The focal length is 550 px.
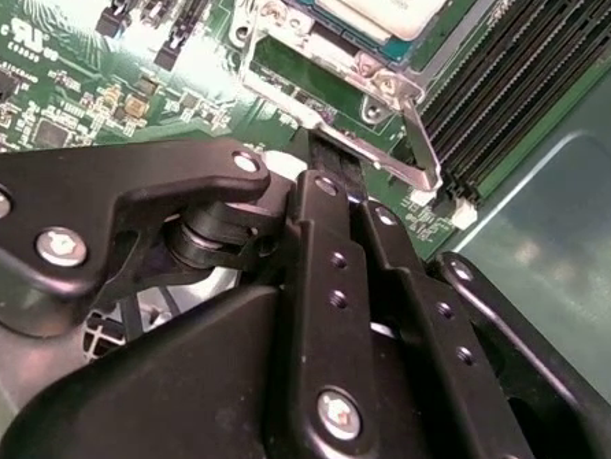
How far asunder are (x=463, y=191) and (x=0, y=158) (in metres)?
0.173

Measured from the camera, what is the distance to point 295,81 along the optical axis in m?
0.195

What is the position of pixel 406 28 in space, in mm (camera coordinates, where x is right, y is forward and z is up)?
(33, 176, 66)

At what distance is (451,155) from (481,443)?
0.155 m

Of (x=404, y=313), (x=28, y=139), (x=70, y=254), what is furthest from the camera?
(x=28, y=139)

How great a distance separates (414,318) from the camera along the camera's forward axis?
0.093 m

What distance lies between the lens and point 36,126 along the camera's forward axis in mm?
201

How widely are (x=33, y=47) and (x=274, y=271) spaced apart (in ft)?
0.464

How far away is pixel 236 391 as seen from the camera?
0.226 ft

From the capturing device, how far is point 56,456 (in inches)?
2.01

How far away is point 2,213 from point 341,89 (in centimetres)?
14.8

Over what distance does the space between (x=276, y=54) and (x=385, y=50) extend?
0.125ft

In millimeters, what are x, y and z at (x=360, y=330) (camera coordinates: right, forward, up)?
(8, 80, -14)

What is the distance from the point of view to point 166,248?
0.358 ft

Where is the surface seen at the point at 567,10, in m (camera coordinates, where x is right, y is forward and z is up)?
(0.088, 0.180, 0.074)

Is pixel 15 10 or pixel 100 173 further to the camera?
pixel 15 10

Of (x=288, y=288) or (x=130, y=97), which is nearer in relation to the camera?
(x=288, y=288)

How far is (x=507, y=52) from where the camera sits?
0.620 ft

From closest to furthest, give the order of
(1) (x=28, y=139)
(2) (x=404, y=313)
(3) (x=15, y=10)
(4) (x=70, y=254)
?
(4) (x=70, y=254), (2) (x=404, y=313), (3) (x=15, y=10), (1) (x=28, y=139)

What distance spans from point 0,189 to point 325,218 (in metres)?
0.059

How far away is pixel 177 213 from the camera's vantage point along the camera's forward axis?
10.7cm

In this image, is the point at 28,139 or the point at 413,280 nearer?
the point at 413,280

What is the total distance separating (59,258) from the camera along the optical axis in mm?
67
